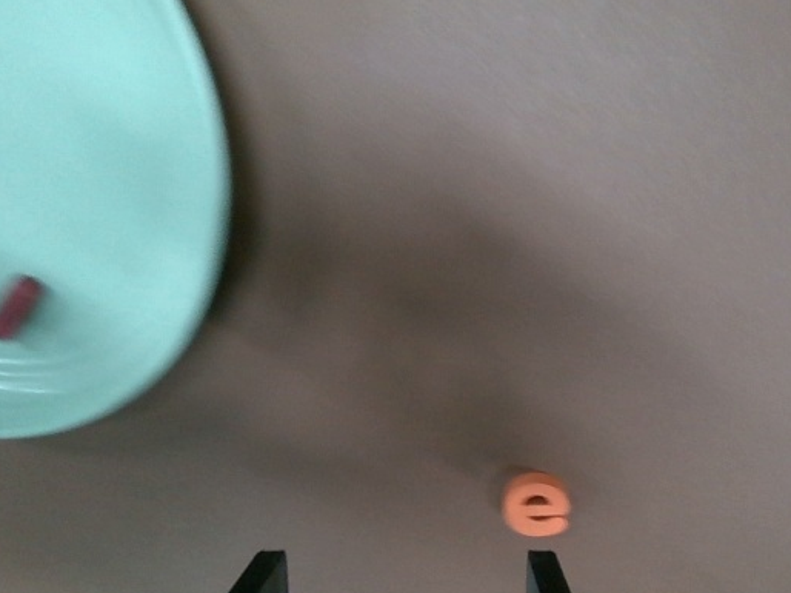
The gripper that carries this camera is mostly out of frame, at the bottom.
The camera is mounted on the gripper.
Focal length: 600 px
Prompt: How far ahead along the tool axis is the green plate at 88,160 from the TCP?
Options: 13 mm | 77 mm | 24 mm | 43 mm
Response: 43 mm

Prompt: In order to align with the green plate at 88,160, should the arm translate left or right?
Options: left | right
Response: left

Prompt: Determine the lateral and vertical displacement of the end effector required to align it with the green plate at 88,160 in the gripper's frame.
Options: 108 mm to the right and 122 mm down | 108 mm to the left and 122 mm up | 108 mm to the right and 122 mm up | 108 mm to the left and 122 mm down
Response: 108 mm to the left and 122 mm up

